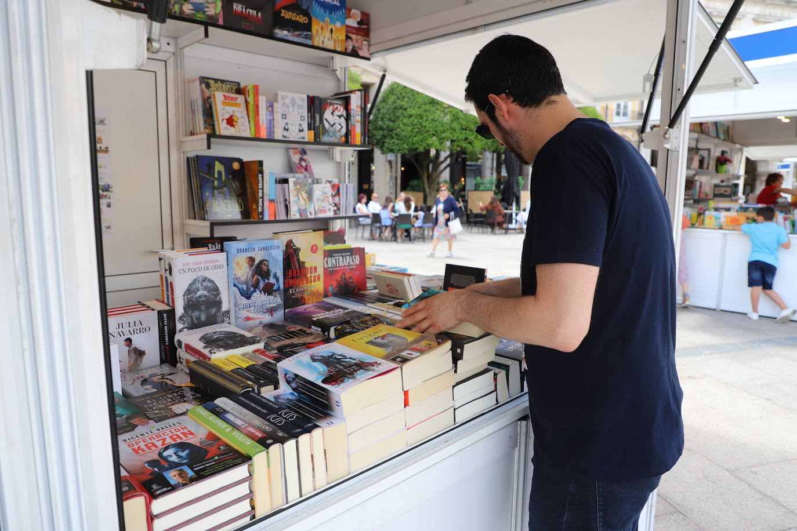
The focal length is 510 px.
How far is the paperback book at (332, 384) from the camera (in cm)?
134.7
